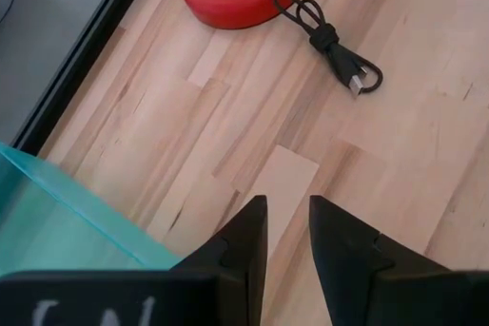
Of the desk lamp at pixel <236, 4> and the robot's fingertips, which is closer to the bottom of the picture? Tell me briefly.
The robot's fingertips are nearer the bottom of the picture than the desk lamp at pixel <236, 4>.
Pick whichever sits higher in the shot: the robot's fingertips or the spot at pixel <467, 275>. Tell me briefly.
The robot's fingertips are higher in the shot.
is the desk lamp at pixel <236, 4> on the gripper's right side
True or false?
false
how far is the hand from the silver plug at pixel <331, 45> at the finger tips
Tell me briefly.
Something like 19.5cm.
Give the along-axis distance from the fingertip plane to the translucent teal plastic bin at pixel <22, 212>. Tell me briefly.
Estimated 19.4cm.
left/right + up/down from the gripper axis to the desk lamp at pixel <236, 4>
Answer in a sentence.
It's 3.5cm left and 9.2cm up in the gripper's frame.
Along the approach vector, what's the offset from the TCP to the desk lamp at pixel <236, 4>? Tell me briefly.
22.0cm or so.
